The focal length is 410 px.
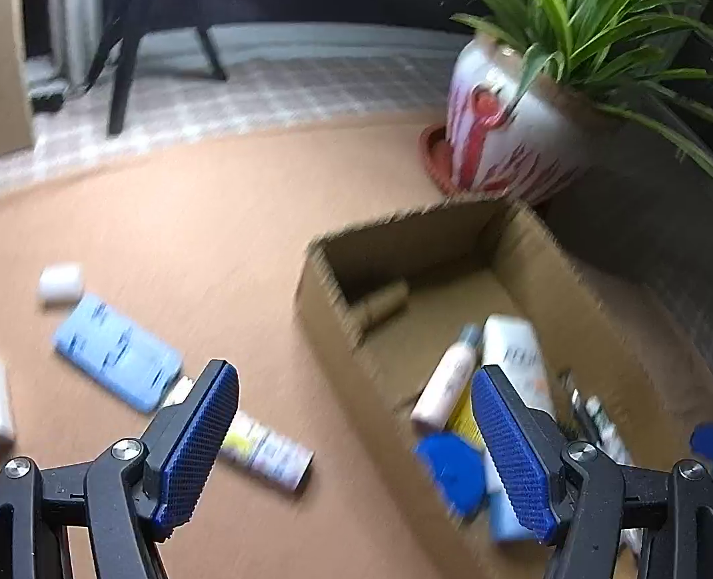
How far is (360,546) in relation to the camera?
0.189 metres

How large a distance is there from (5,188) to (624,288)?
598mm

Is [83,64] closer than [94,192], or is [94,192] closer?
[94,192]

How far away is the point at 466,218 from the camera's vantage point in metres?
0.277

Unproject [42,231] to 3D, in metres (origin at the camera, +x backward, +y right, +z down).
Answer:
(-0.230, -0.227, -0.037)

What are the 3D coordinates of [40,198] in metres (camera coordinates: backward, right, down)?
(-0.242, -0.246, -0.064)

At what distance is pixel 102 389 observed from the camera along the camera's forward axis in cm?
19.4

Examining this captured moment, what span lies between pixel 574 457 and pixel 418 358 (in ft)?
0.605

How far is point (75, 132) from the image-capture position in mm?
292

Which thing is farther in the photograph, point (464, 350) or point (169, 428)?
point (464, 350)

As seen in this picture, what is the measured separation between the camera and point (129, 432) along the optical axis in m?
0.187

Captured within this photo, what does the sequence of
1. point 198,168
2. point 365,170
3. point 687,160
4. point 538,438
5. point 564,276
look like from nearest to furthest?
1. point 538,438
2. point 564,276
3. point 198,168
4. point 365,170
5. point 687,160

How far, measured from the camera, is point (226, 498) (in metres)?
0.185

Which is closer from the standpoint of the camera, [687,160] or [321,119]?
[321,119]

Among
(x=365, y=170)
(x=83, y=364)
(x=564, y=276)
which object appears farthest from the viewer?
(x=365, y=170)

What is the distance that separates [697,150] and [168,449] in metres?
0.315

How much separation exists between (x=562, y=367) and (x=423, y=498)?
165 mm

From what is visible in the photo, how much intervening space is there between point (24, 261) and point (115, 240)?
72mm

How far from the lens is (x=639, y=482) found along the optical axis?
64 millimetres

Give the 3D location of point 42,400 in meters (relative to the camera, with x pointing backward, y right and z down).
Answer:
(-0.177, -0.177, 0.068)

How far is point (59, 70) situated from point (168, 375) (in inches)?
14.62

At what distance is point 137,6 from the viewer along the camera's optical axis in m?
0.242

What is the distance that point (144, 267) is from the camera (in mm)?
244
